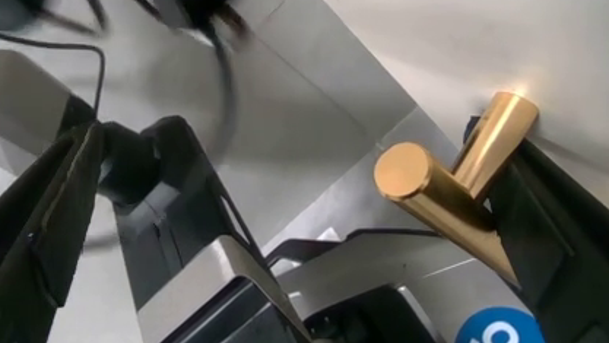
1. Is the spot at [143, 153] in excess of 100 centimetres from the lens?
No
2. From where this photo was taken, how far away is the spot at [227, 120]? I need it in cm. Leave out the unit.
73.8
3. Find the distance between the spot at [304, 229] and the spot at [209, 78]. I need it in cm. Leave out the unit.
41.2
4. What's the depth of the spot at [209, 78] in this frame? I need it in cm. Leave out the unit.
67.5
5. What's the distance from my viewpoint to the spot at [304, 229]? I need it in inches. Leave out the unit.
38.2
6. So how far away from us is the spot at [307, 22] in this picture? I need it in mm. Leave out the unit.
682
